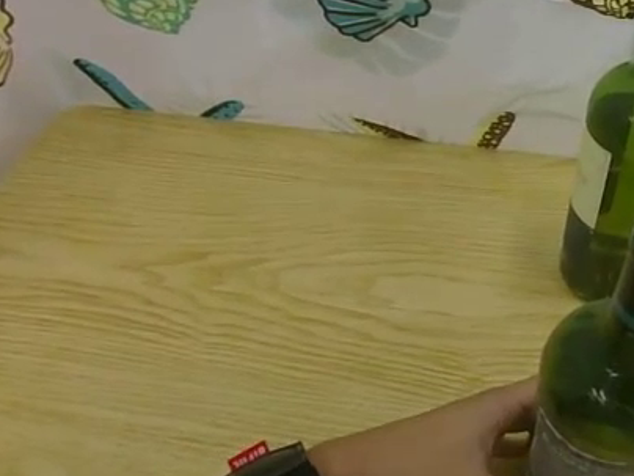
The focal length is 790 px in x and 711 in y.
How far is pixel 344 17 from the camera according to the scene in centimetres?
58.1

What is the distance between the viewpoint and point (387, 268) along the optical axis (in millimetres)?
609

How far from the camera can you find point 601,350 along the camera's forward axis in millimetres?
303

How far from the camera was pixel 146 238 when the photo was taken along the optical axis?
663mm

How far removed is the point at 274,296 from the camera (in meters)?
0.61

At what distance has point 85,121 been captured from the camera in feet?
2.49

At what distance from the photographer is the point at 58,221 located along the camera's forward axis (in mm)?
682

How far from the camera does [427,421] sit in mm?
409

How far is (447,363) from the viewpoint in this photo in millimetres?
547
